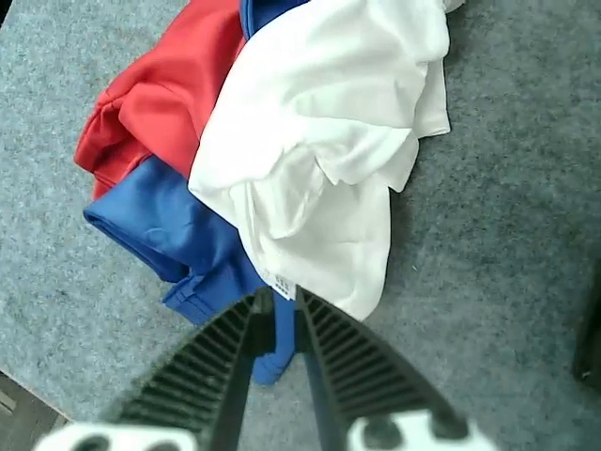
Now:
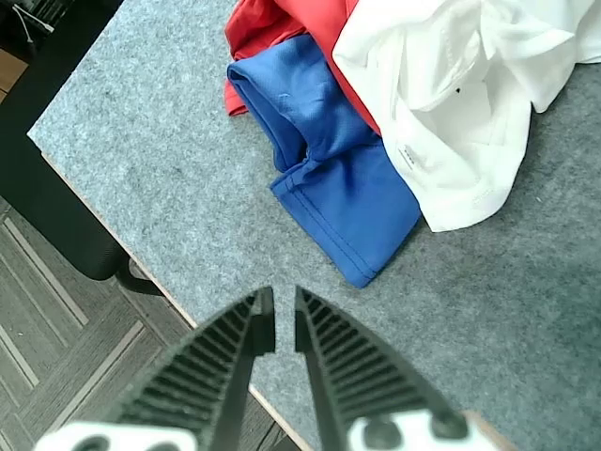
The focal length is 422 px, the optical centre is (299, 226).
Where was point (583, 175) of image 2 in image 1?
[447, 239]
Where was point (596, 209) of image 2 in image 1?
[463, 268]
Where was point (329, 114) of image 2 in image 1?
[202, 232]
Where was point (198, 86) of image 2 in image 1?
[64, 200]
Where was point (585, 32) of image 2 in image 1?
[423, 109]
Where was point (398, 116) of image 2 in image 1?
[264, 246]
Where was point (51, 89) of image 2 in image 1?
out of view
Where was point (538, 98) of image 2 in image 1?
[394, 181]
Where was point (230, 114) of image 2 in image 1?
hidden
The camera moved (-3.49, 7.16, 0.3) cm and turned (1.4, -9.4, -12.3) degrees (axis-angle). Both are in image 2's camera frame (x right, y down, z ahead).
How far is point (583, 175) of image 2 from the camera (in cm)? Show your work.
Match in image 1: (447, 239)
Lens distortion: small
With the camera's turn undone = (447, 239) rotated by (-1.4, 9.4, 12.3) degrees = (522, 292)
Parallax in y = 292 − 175 = 117 px
Pixels from centre = 292 − 226 = 66 px
Depth = (focal length × move down − pixels from centre × move ahead) / parallax = (422 × 7.16 − 66 × 0.3) / 117 = (3021.52 − 19.8) / 117 = 3001.72 / 117 = 25.7 cm
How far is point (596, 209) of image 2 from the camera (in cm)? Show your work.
Match in image 1: (463, 268)
Lens distortion: small
With the camera's turn undone = (463, 268) rotated by (-1.4, 9.4, 12.3) degrees = (534, 327)
Parallax in y = 327 − 209 = 118 px
Pixels from centre = 327 − 226 = 101 px
Depth = (focal length × move down − pixels from centre × move ahead) / parallax = (422 × 7.16 − 101 × 0.3) / 118 = (3021.52 − 30.3) / 118 = 2991.22 / 118 = 25.3 cm
